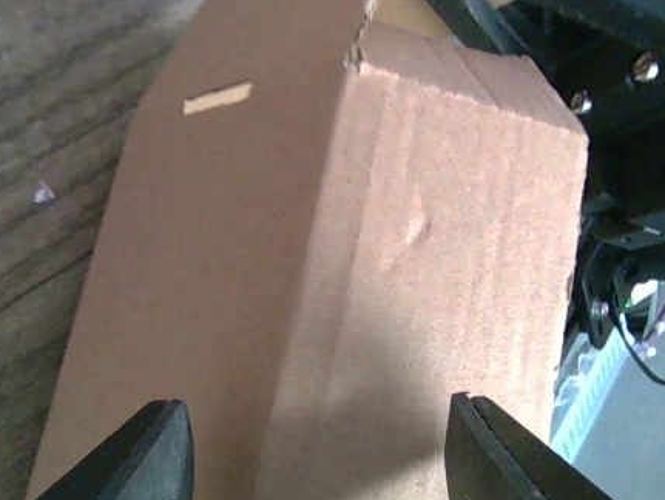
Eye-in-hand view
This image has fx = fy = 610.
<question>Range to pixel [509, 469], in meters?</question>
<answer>Looks like 0.071 m.</answer>
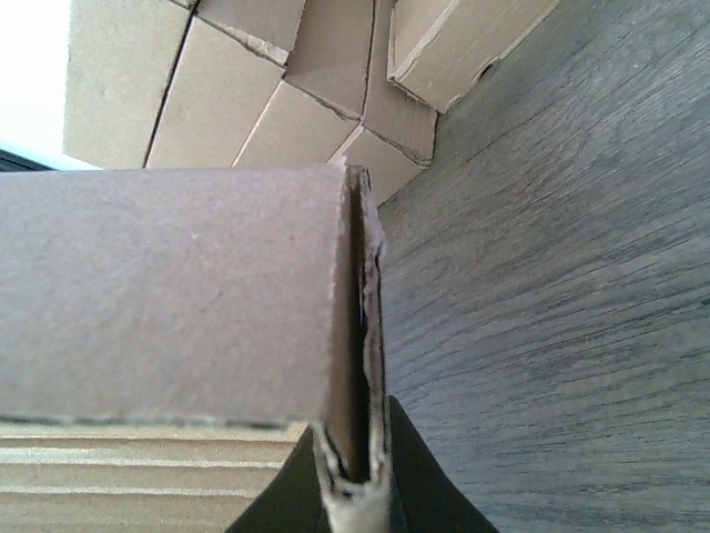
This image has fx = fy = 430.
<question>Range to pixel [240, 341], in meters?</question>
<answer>Looks like 0.088 m.</answer>
